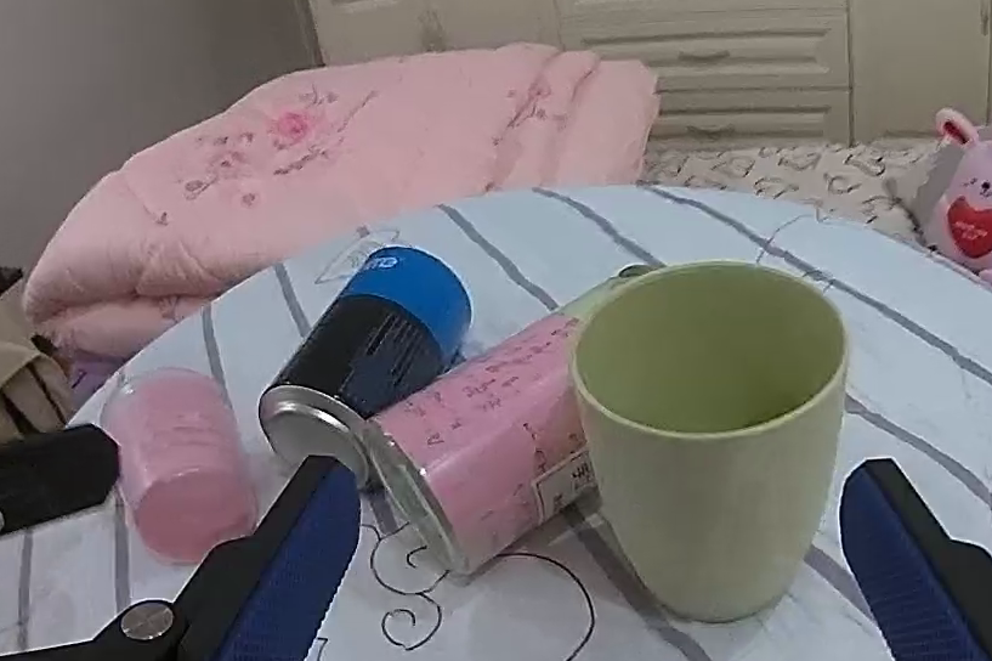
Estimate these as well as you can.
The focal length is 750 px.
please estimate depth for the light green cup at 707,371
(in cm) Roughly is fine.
Its depth is about 24 cm.
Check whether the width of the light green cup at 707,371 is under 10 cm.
yes
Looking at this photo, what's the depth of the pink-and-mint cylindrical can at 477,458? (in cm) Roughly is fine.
It's roughly 24 cm from the lens.
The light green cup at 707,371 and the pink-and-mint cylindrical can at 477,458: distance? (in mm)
~81 mm
